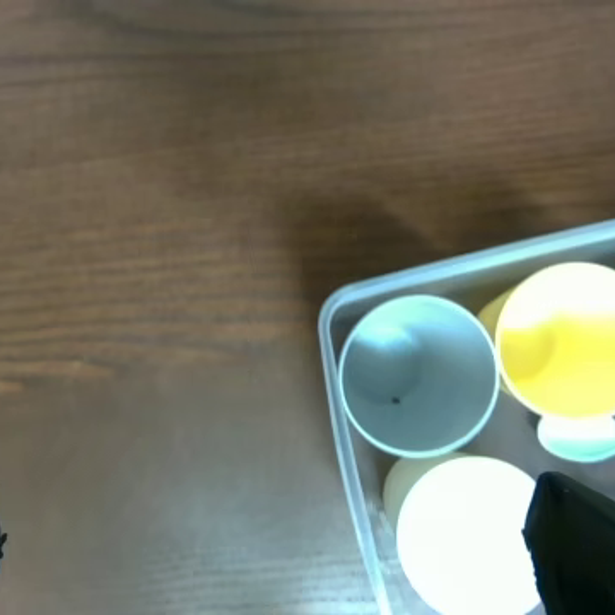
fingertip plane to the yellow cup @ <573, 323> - 174 millimetres.
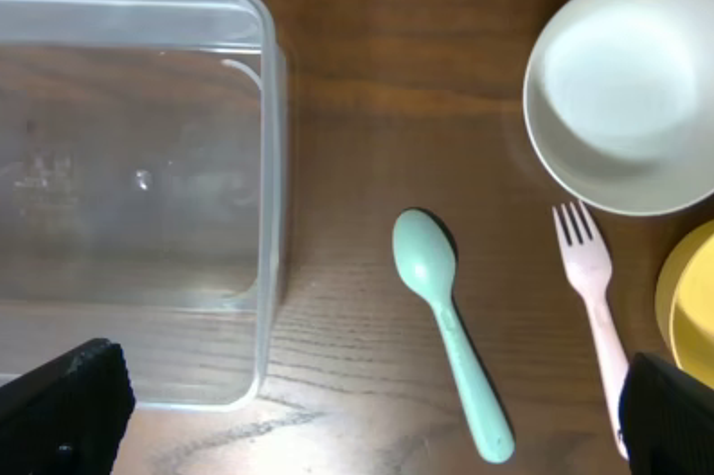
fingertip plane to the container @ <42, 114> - 260 millimetres.
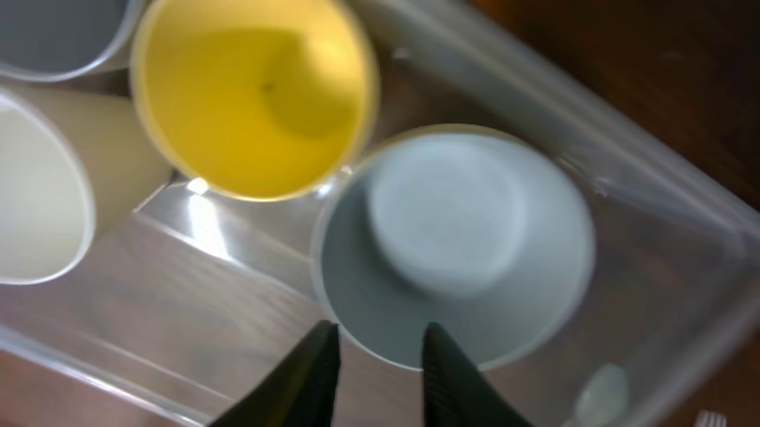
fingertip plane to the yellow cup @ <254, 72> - 125 millimetres.
